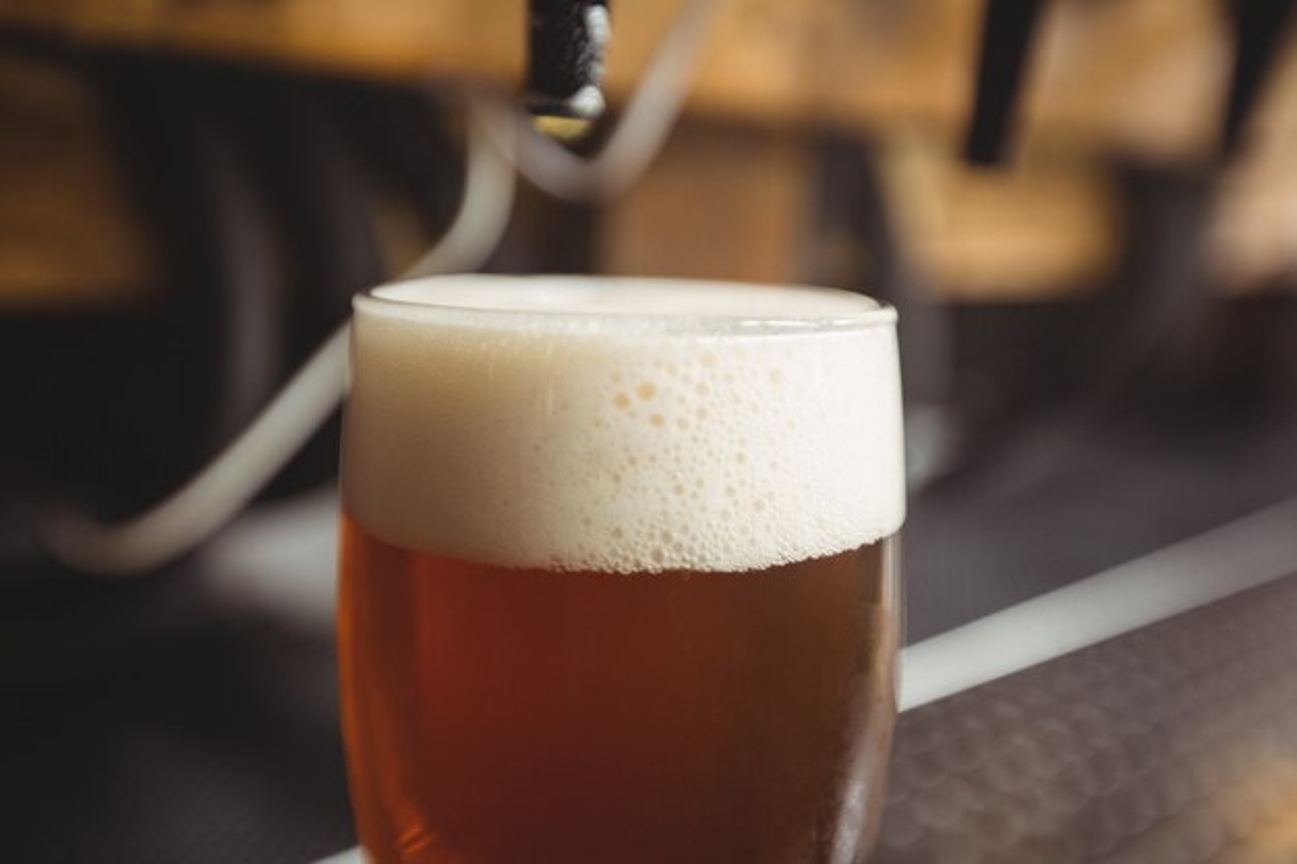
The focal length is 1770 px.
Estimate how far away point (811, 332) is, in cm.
23.7
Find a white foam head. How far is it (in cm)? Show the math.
Pixel: (624, 421)
Endpoints: (351, 417), (898, 429)
Size in the image = sqrt((898 - 351)^2 + (429 - 417)^2) = 547 px
Actual size: about 7.3 cm
Depth = focal length * actual size / size in the image = 1770 * 7.3 / 547 = 23.6 cm
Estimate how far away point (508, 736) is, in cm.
22.9
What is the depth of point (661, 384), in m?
0.23
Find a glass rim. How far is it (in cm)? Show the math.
Pixel: (622, 320)
Endpoints: (353, 299), (896, 315)
Size in the image = sqrt((896 - 353)^2 + (315 - 299)^2) = 543 px
Actual size: about 7.2 cm
Depth = focal length * actual size / size in the image = 1770 * 7.2 / 543 = 23.5 cm
